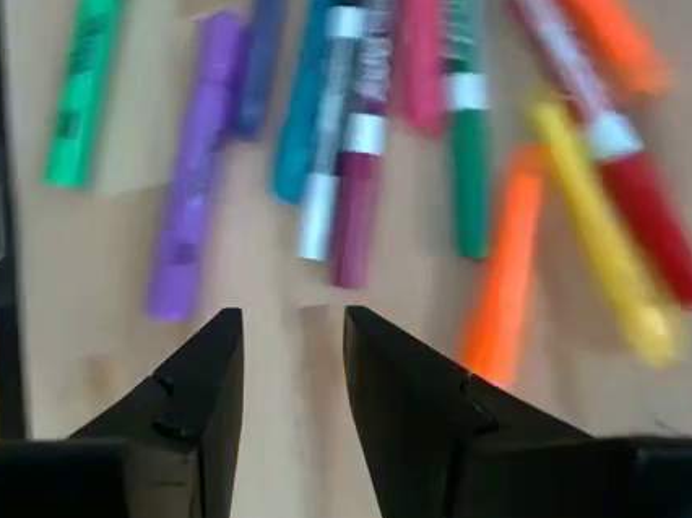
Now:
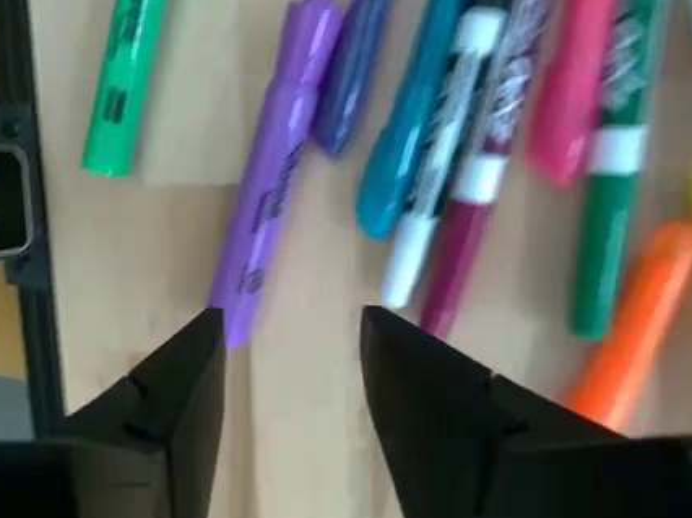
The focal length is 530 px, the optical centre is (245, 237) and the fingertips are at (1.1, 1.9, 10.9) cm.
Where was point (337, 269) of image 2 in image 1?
[261, 235]
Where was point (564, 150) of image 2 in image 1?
[425, 102]
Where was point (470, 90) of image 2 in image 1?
[345, 68]
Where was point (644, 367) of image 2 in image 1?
[524, 273]
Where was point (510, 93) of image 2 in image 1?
[374, 62]
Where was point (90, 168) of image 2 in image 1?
[48, 178]
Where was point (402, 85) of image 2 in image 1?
[296, 75]
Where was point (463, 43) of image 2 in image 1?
[333, 31]
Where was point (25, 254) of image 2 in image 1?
out of view
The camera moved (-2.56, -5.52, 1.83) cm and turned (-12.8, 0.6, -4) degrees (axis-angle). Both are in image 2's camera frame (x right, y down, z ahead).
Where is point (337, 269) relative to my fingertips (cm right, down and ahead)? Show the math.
Same point in image 1: (261, 235)
Lens distortion: small
Without the rotation = (261, 235) rotated by (12.8, -0.6, 4) degrees = (260, 116)
Parallax in y = 116 - 269 = -153 px
Pixels from centre = 116 - 237 = -121 px
Depth = (focal length * move down - pixels from centre * move ahead) / parallax = (530 * (-5.52) - (-121) * 1.83) / (-153) = (-2925.6 - (-221.43)) / (-153) = -2704.17 / (-153) = 17.7 cm
Right of the camera = (x - centre x) * depth / focal length = (337 - 245) * 17.7 / 530 = 3.1 cm
Down from the camera = (y - centre y) * depth / focal length = (269 - 237) * 17.7 / 530 = 1.1 cm
From the fingertips = (right, down, depth) - fingertips = (3.1, 1.1, 17.7) - (1.1, 1.9, 10.9) = (2.0, -0.8, 6.8) cm
Between the fingers? no
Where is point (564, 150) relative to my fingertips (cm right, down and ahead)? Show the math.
Same point in image 1: (425, 102)
Lens distortion: small
Without the rotation = (425, 102) rotated by (12.8, -0.6, 4) degrees = (448, -19)
Parallax in y = -19 - 150 = -169 px
Pixels from centre = -19 - 237 = -256 px
Depth = (focal length * move down - pixels from centre * move ahead) / parallax = (530 * (-5.52) - (-256) * 1.83) / (-169) = (-2925.6 - (-468.48)) / (-169) = -2457.12 / (-169) = 14.5 cm
Right of the camera = (x - centre x) * depth / focal length = (564 - 245) * 14.5 / 530 = 8.7 cm
Down from the camera = (y - centre y) * depth / focal length = (150 - 237) * 14.5 / 530 = -2.4 cm
From the fingertips = (right, down, depth) - fingertips = (8.7, -2.4, 14.5) - (1.1, 1.9, 10.9) = (7.6, -4.3, 3.6) cm
Between the fingers? no
